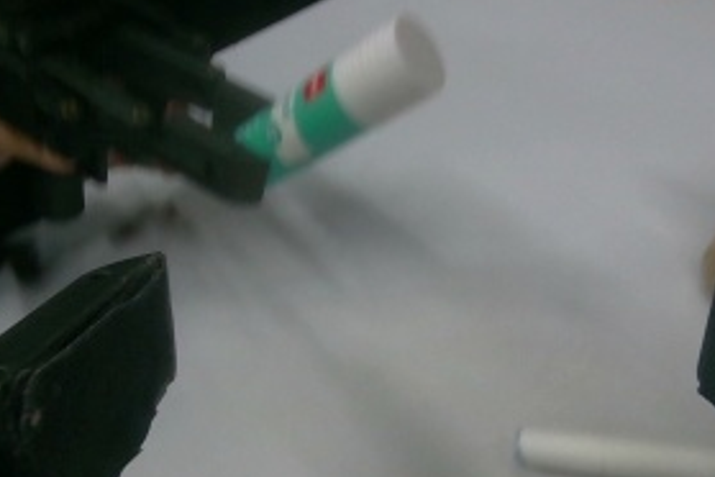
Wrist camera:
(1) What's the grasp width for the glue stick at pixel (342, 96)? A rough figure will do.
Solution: 1 inch
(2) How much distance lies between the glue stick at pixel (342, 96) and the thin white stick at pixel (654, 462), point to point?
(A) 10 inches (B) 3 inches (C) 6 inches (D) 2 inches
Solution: C
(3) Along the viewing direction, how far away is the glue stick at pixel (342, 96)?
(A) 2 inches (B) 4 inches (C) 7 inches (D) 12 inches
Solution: C
